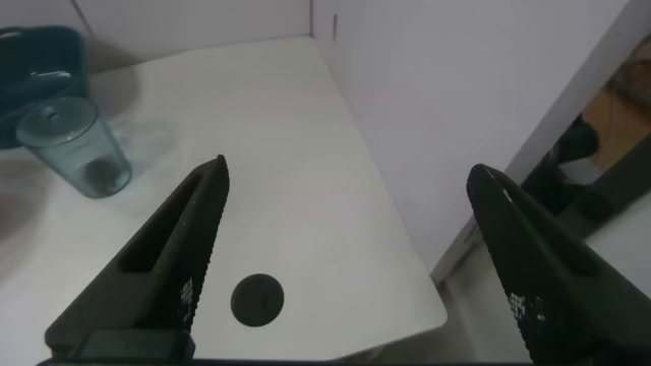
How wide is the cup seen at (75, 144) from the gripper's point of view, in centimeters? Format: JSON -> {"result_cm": 7.7}
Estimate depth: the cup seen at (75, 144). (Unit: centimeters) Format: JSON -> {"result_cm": 36.2}
